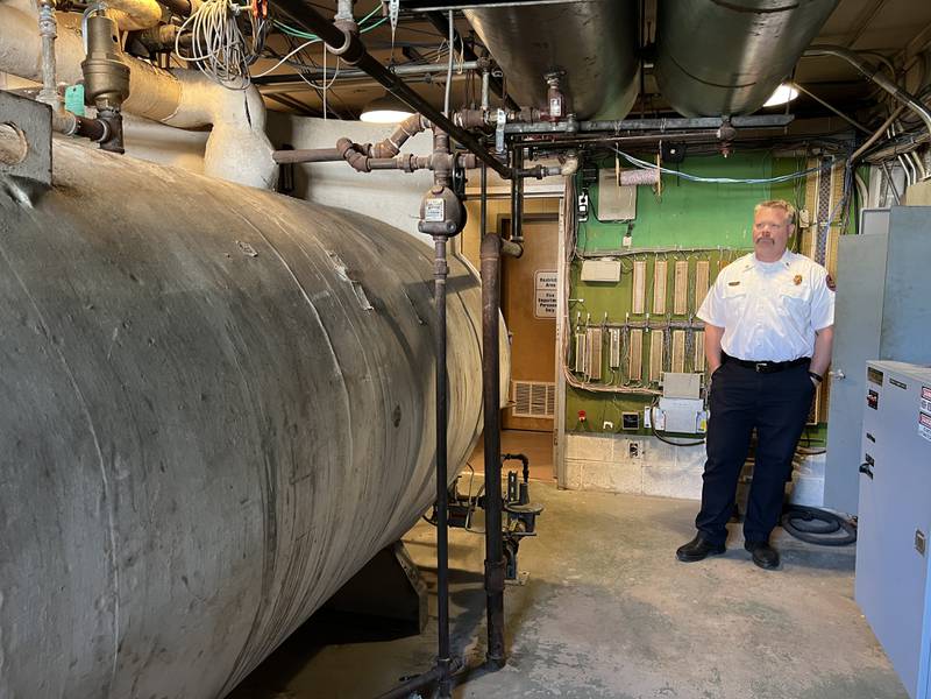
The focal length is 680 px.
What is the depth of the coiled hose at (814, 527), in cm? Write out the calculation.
Edge pixels: (781, 520), (856, 533)
Actual size ~ 39.8 cm
Size in the image = sqrt((856 - 781)**2 + (533 - 520)**2) = 76 px
Depth = focal length * actual size / size in the image = 680 * 39.8 / 76 = 356.1 cm
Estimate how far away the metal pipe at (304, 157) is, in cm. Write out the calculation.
Edge pixels: (273, 157), (342, 155)
Actual size ~ 24.5 cm
Size in the image = sqrt((342 - 273)**2 + (157 - 155)**2) = 69 px
Depth = focal length * actual size / size in the image = 680 * 24.5 / 69 = 241.4 cm
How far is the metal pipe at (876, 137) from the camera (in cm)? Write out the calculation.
Edge pixels: (904, 107), (849, 163)
Actual size ~ 38.7 cm
Size in the image = sqrt((904 - 849)**2 + (163 - 107)**2) = 78 px
Depth = focal length * actual size / size in the image = 680 * 38.7 / 78 = 337.4 cm
